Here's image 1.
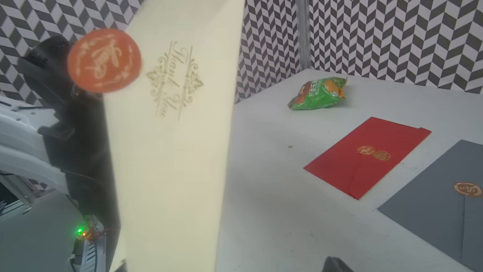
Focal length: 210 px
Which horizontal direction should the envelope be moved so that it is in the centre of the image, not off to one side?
Left
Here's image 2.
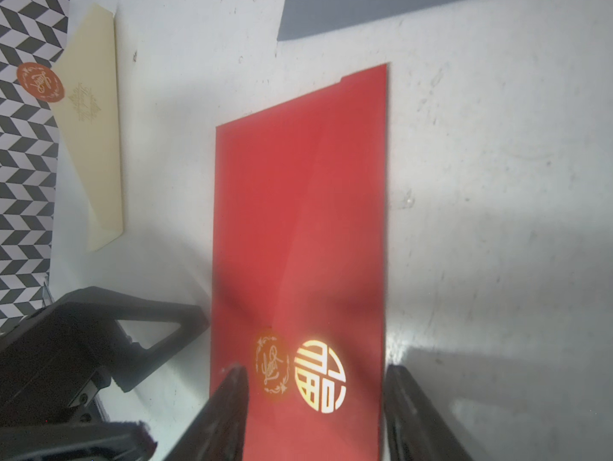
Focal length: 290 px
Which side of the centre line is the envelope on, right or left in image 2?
Left
